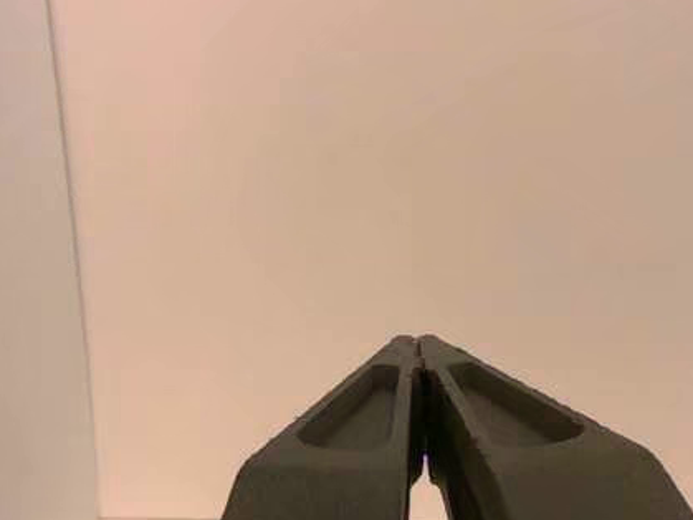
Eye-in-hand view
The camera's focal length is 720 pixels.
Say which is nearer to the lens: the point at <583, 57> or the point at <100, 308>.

Of the point at <100, 308> and the point at <583, 57>, the one nearer the lens is the point at <583, 57>.

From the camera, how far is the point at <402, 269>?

The point at <402, 269> is at a depth of 54.0 cm.

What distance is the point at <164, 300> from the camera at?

The point at <164, 300> appears at a camera distance of 56.1 cm.

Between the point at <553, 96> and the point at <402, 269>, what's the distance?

A string stretched from the point at <553, 96> to the point at <402, 269> would measure 16.5 cm.

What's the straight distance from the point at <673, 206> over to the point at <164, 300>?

The Euclidean distance from the point at <673, 206> to the point at <164, 300> measures 38.9 cm.

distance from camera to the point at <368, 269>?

The range from the camera to the point at <368, 269> is 54.2 cm.

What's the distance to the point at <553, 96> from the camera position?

The point at <553, 96> sits 49.3 cm from the camera.

